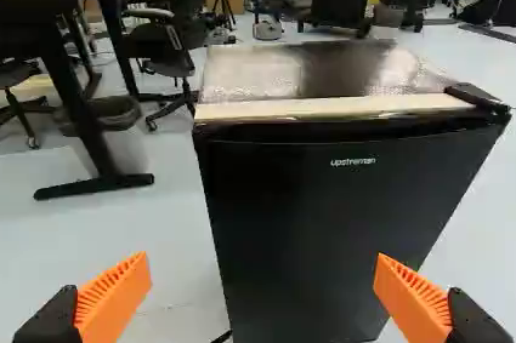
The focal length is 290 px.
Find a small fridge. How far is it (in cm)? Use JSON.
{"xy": [340, 158], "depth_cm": 43.7}
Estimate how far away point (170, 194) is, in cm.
146.4
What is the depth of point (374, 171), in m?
0.46
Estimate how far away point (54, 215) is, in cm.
135.4
